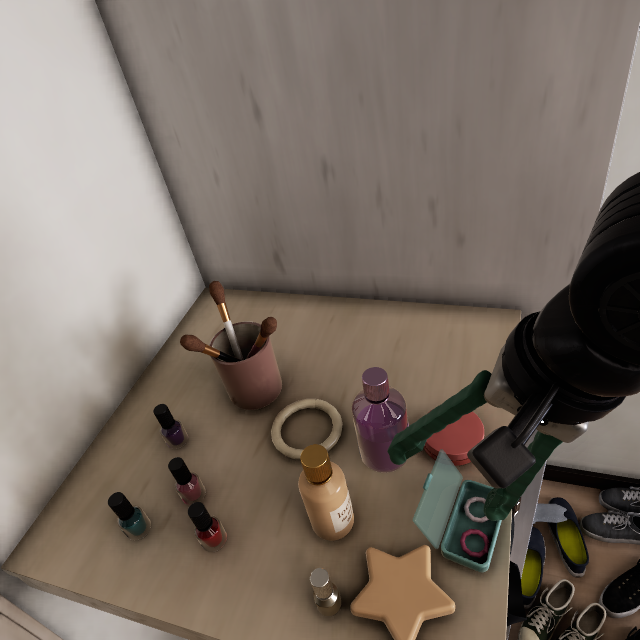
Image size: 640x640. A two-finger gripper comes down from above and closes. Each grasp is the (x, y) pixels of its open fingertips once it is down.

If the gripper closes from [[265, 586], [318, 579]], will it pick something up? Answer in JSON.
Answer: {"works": false, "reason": "finger_hits_object"}

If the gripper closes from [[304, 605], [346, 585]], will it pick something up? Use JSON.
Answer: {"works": true}

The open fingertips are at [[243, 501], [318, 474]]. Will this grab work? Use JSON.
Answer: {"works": false, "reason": "finger_hits_object"}

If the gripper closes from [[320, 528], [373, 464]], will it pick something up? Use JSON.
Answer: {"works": false, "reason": "misses"}

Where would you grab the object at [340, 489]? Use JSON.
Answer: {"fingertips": [[294, 488], [348, 471]]}

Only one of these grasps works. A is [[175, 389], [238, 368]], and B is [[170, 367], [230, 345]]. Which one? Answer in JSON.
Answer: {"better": "B", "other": "misses"}

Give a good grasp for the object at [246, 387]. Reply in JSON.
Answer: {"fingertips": [[245, 342], [295, 332]]}

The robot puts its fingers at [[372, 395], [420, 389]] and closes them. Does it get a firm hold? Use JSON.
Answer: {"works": false, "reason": "finger_hits_object"}

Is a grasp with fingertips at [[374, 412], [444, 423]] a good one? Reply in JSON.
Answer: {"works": false, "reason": "finger_hits_object"}

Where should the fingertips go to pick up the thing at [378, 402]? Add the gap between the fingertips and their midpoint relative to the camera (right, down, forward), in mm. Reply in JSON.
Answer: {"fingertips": [[353, 400], [401, 395]], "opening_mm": 46, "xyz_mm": [55, 75, 495]}

